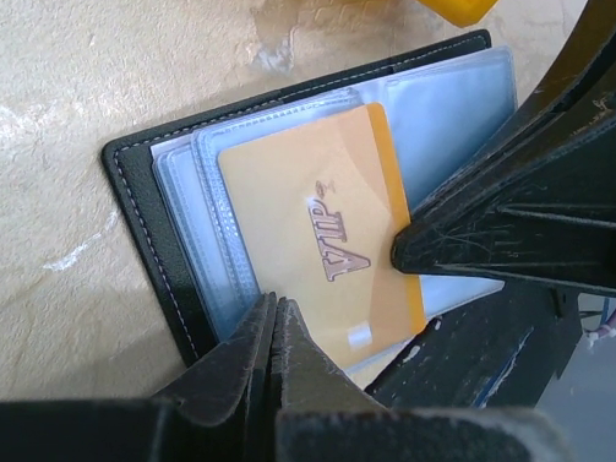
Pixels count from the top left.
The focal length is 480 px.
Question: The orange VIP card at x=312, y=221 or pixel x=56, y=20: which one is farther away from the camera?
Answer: orange VIP card at x=312, y=221

